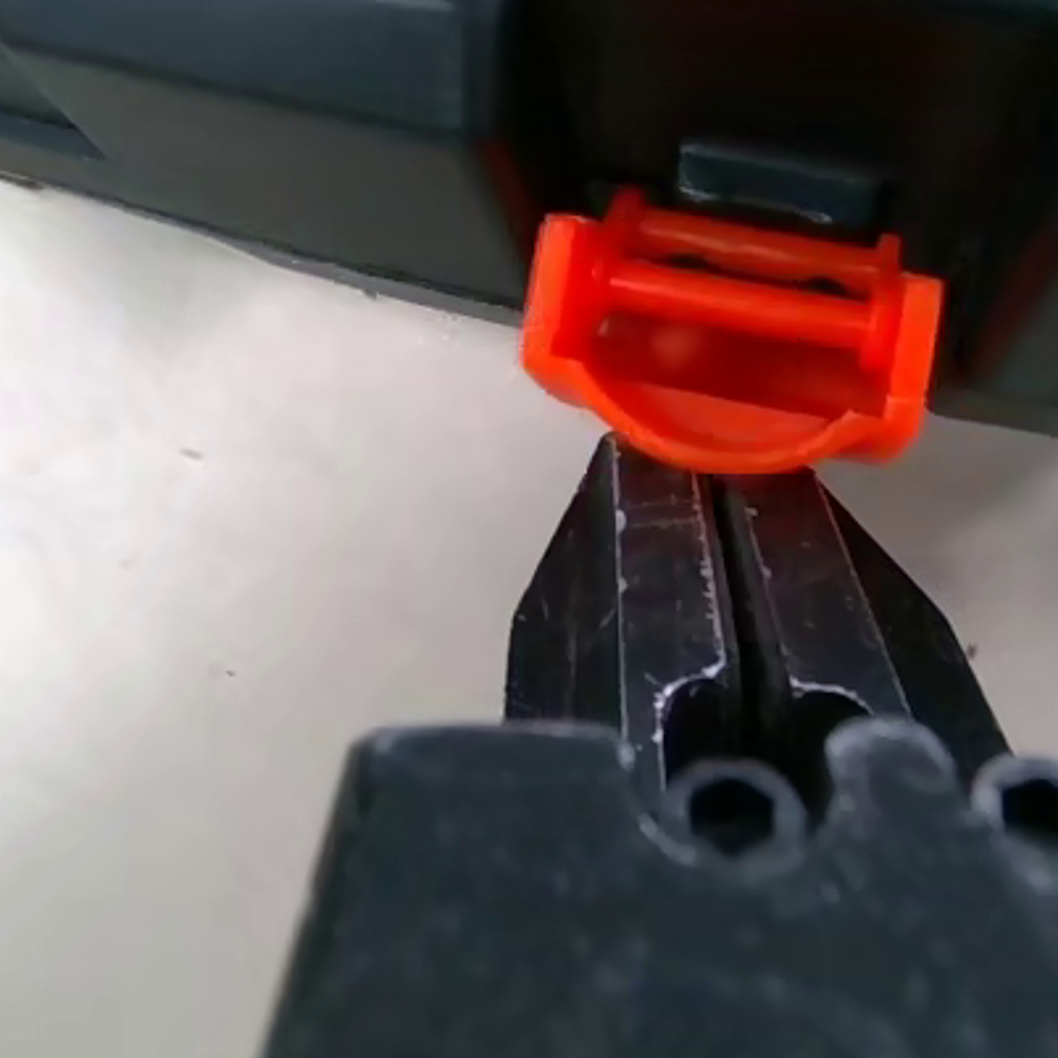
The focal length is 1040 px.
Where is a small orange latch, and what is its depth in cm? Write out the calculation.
Pixel: (725, 325)
Edges: (526, 304), (928, 378)
Size in the image = √((928 − 526)² + (378 − 304)²) = 409 px
Real size ≈ 2.7 cm
Distance = focal length × real size / size in the image = 1040 × 2.7 / 409 = 6.9 cm
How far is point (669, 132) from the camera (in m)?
0.071
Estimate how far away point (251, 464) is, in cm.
12.2
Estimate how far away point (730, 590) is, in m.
0.074
